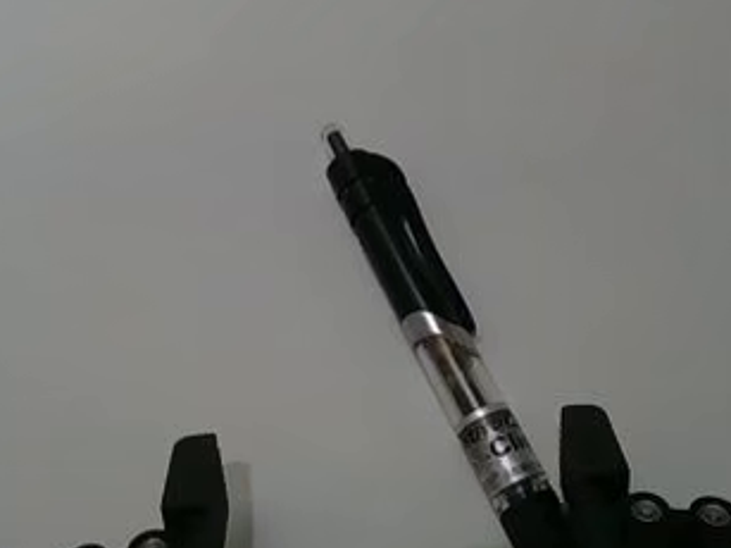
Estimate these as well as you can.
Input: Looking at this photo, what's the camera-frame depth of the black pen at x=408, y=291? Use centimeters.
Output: 19.8 centimeters.
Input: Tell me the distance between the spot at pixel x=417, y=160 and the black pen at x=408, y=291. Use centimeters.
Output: 3.7 centimeters.
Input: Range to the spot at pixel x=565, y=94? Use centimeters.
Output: 22.2 centimeters.
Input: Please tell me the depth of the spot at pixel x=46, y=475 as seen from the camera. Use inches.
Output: 7.8 inches.
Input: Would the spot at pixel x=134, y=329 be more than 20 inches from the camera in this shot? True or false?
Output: False.
